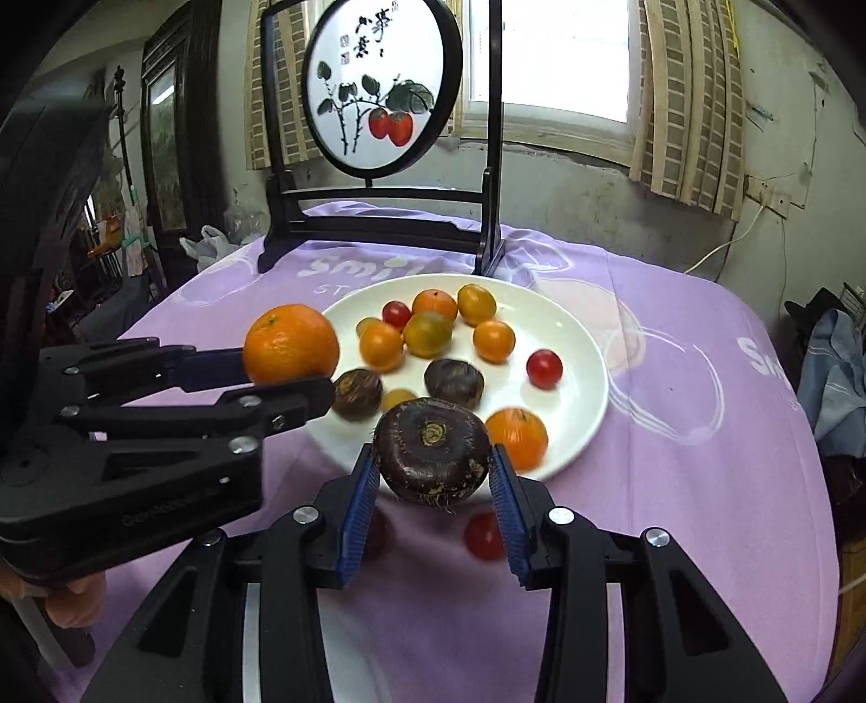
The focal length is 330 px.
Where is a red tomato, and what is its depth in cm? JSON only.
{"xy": [542, 367], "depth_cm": 25.4}
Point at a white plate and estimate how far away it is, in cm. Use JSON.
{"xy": [572, 409], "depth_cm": 23.8}
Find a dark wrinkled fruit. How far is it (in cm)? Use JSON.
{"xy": [431, 448], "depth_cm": 10.9}
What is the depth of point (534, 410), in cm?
24.8
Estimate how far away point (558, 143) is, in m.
0.747
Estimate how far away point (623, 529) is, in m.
0.175
